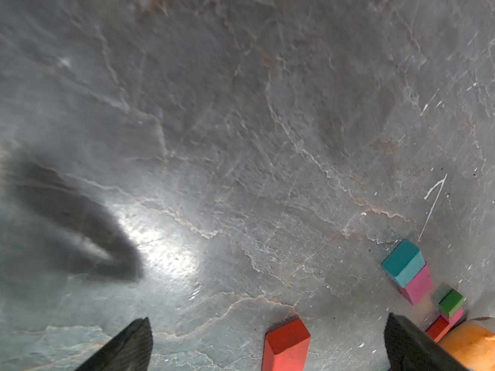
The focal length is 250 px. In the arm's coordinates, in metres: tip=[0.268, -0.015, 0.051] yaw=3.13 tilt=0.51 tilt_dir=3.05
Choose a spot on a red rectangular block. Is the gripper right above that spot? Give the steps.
Red rectangular block: pixel (285, 352)
Going straight down, the gripper lands at: (231, 267)
Gap right in the image ≈ 0.027 m
Gap up in the image ≈ -0.073 m
Image right, in the arm's axes = (cos(yaw), sin(yaw)) = (cos(3.13), sin(3.13)) = (-1.000, 0.012)
Image up, in the arm's axes = (-sin(yaw), cos(yaw)) = (-0.012, -1.000)
Move = gap right × image right + gap up × image up = 0.027 × (-1.000, 0.012) + (-0.073) × (-0.012, -1.000) = (-0.026, 0.073) m
Goal = tip + move = (0.268, -0.015) + (-0.026, 0.073) = (0.242, 0.058) m
Length of the move = √((-0.026)² + 0.073²) = 0.077 m
Lined up (within 0.02 m)? 0.077 ≥ 0.02, so no
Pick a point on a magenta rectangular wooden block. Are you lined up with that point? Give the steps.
Magenta rectangular wooden block: pixel (453, 320)
Going straight down, the gripper lands at: (231, 267)
Gap right in the image ≈ 0.343 m
Gap up in the image ≈ -0.255 m
Image right, in the arm's axes = (cos(yaw), sin(yaw)) = (cos(3.13), sin(3.13)) = (-1.000, 0.012)
Image up, in the arm's axes = (-sin(yaw), cos(yaw)) = (-0.012, -1.000)
Move = gap right × image right + gap up × image up = 0.343 × (-1.000, 0.012) + (-0.255) × (-0.012, -1.000) = (-0.340, 0.259) m
Goal = tip + move = (0.268, -0.015) + (-0.340, 0.259) = (-0.072, 0.244) m
Length of the move = √((-0.340)² + 0.259²) = 0.427 m
Lined up (within 0.02 m)? 0.427 ≥ 0.02, so no
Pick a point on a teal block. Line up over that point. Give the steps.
Teal block: pixel (405, 262)
Going straight down, the gripper lands at: (231, 267)
Gap right in the image ≈ 0.138 m
Gap up in the image ≈ -0.048 m (as if seen from straight overhead; perspective puts the point's pixel above the landing spot)
Image right, in the arm's axes = (cos(yaw), sin(yaw)) = (cos(3.13), sin(3.13)) = (-1.000, 0.012)
Image up, in the arm's axes = (-sin(yaw), cos(yaw)) = (-0.012, -1.000)
Move = gap right × image right + gap up × image up = 0.138 × (-1.000, 0.012) + (-0.048) × (-0.012, -1.000) = (-0.137, 0.050) m
Goal = tip + move = (0.268, -0.015) + (-0.137, 0.050) = (0.131, 0.035) m
Length of the move = √((-0.137)² + 0.050²) = 0.146 m
Lined up before moving (within 0.02 m)? 0.146 ≥ 0.02, so no
